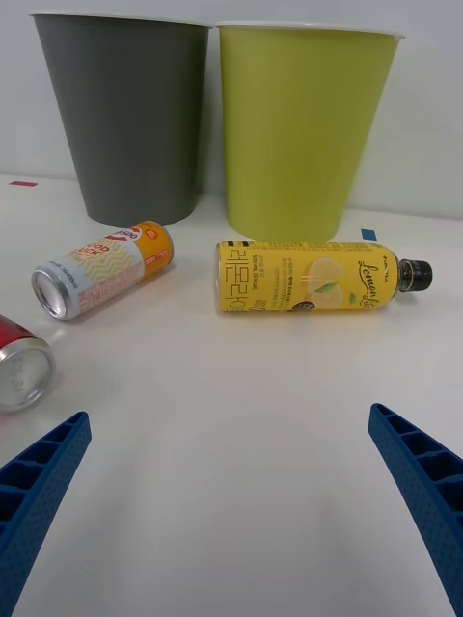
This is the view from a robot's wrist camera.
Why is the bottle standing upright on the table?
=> The bottle isn't upright; it is lying on its side.
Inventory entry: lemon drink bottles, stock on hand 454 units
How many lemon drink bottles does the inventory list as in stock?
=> 454 units
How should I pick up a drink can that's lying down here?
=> Grip gently across its sides, without crushing it.
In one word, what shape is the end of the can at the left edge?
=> Round
what depth is the gray bin at (x=124, y=126) at
=> ~42.9 centimetres
